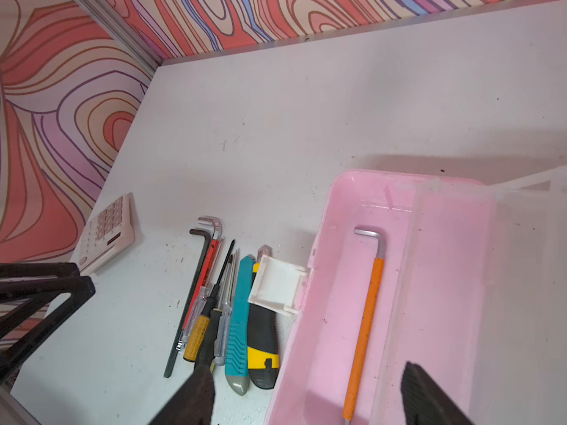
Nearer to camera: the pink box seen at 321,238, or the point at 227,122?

The pink box seen at 321,238.

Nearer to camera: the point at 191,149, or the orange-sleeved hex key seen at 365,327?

The orange-sleeved hex key seen at 365,327.

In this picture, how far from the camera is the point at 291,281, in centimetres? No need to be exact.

30cm.

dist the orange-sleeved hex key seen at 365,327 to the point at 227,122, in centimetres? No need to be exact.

42cm.

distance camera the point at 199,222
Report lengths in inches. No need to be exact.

19in.

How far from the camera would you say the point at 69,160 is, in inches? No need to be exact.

26in.

